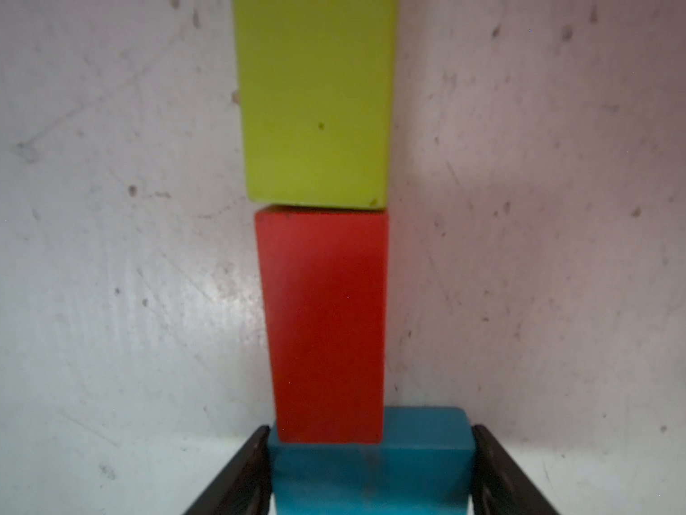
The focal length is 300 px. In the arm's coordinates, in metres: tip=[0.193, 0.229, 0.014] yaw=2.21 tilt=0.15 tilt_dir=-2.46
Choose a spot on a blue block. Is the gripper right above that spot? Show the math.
Blue block: at (369, 486)
Going straight down, the gripper lands at: (379, 442)
Offset right in the picture ≈ -0.003 m
Offset up in the picture ≈ -0.006 m
Picture right, in the arm's axes = (cos(yaw), sin(yaw)) = (cos(2.21), sin(2.21)) = (-0.597, 0.803)
Picture up, in the arm's axes = (-sin(yaw), cos(yaw)) = (-0.803, -0.597)
Move = offset right × picture right + offset up × picture up = -0.003 × (-0.597, 0.803) + (-0.006) × (-0.803, -0.597) = (0.007, 0.001) m
Goal = tip + move = (0.193, 0.229) + (0.007, 0.001) = (0.200, 0.230) m
Distance to move = √(0.007² + 0.001²) = 0.007 m
Lined up (within 0.02 m)? 0.007 < 0.02, so yes
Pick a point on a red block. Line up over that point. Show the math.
Red block: at (327, 322)
Going straight down, the gripper lands at: (379, 442)
Offset right in the picture ≈ -0.013 m
Offset up in the picture ≈ 0.043 m
Picture right, in the arm's axes = (cos(yaw), sin(yaw)) = (cos(2.21), sin(2.21)) = (-0.597, 0.803)
Picture up, in the arm's axes = (-sin(yaw), cos(yaw)) = (-0.803, -0.597)
Move = offset right × picture right + offset up × picture up = -0.013 × (-0.597, 0.803) + 0.043 × (-0.803, -0.597) = (-0.027, -0.036) m
Goal = tip + move = (0.193, 0.229) + (-0.027, -0.036) = (0.166, 0.193) m
Distance to move = √((-0.027)² + (-0.036)²) = 0.045 m
Lined up already (within 0.02 m)? 0.045 ≥ 0.02, so no
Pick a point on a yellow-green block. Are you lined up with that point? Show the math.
Yellow-green block: at (316, 102)
Going straight down, the gripper lands at: (379, 442)
Offset right in the picture ≈ -0.012 m
Offset up in the picture ≈ 0.089 m
Picture right, in the arm's axes = (cos(yaw), sin(yaw)) = (cos(2.21), sin(2.21)) = (-0.597, 0.803)
Picture up, in the arm's axes = (-sin(yaw), cos(yaw)) = (-0.803, -0.597)
Move = offset right × picture right + offset up × picture up = -0.012 × (-0.597, 0.803) + 0.089 × (-0.803, -0.597) = (-0.064, -0.063) m
Goal = tip + move = (0.193, 0.229) + (-0.064, -0.063) = (0.129, 0.166) m
Distance to move = √((-0.064)² + (-0.063)²) = 0.090 m
Lined up (within 0.02 m)? 0.090 ≥ 0.02, so no
